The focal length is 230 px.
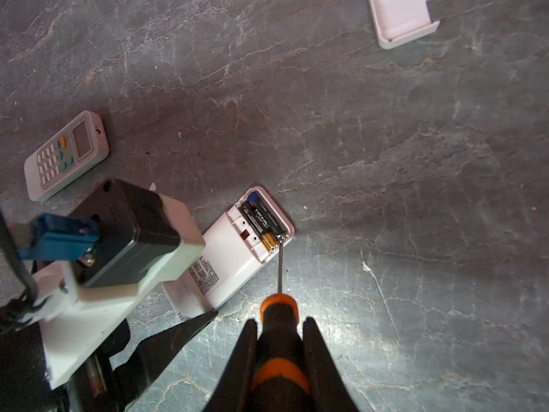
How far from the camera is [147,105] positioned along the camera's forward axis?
9.93 inches

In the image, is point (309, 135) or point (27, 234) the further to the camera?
point (309, 135)

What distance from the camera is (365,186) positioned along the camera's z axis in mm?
176

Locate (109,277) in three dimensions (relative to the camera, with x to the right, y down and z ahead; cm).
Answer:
(-6.5, 2.6, 9.2)

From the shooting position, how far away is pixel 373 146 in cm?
17.5

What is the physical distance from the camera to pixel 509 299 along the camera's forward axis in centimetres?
14.7

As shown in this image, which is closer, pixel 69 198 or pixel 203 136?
pixel 203 136

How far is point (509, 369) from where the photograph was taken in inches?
5.75

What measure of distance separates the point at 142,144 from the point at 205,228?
11.8 cm

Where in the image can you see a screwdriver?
[278,306]

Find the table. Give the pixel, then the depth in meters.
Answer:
(450,185), 0.158 meters

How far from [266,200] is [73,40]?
0.337m

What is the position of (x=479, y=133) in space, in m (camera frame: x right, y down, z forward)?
(0.137, -0.045, 0.153)

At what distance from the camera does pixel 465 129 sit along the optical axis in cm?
15.6

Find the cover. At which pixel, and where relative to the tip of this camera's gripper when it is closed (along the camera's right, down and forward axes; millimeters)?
[404, 25], offset (95, -172, 70)

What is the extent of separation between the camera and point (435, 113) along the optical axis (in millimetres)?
162

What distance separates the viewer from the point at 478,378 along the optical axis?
15.1 centimetres

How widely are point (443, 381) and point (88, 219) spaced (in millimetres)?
223

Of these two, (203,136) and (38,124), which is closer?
(203,136)

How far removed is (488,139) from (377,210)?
0.081 metres
